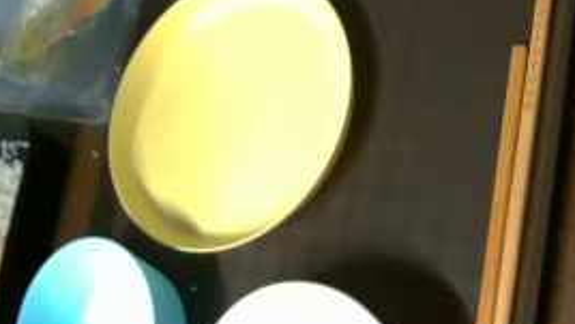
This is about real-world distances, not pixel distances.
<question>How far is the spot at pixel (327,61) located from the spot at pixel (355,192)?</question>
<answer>~0.082 meters</answer>
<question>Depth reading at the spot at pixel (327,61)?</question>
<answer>~0.415 meters</answer>
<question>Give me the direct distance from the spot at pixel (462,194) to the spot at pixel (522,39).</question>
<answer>~0.084 meters</answer>
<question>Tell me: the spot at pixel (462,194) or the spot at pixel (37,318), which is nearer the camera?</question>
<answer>the spot at pixel (462,194)</answer>
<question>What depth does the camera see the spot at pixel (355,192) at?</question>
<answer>~0.389 meters</answer>
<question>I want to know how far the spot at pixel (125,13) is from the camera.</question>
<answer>~0.521 meters</answer>
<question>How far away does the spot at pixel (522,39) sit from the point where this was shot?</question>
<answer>~0.362 meters</answer>
